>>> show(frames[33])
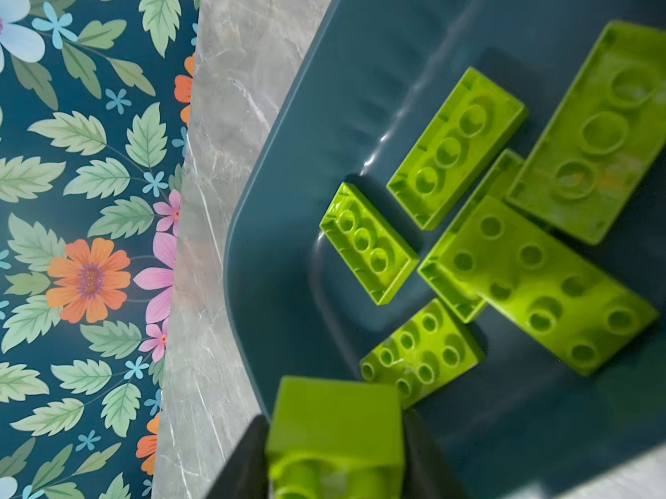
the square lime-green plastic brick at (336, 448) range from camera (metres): 0.081
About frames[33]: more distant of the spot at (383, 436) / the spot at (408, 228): spot at (408, 228)
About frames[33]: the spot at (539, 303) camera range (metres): 0.127
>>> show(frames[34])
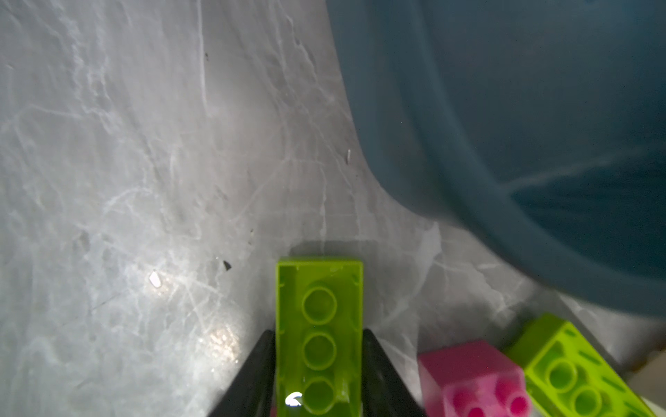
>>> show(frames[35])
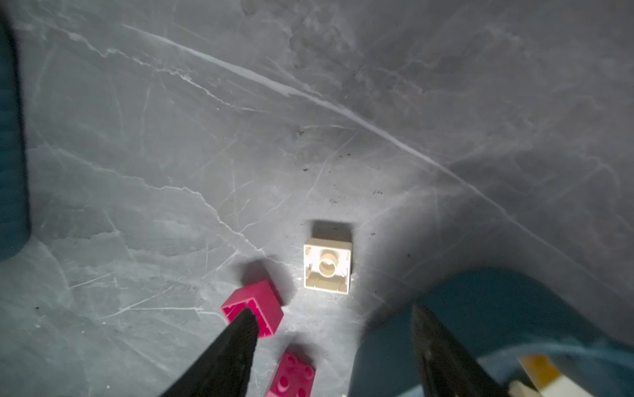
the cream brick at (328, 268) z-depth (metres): 0.153
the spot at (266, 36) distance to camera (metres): 0.133
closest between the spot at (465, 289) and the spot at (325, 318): spot at (465, 289)
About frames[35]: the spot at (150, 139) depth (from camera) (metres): 0.165
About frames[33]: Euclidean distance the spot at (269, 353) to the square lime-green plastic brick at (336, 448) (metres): 0.121
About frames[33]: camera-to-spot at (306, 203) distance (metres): 0.207
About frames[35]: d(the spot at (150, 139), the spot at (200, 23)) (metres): 0.086
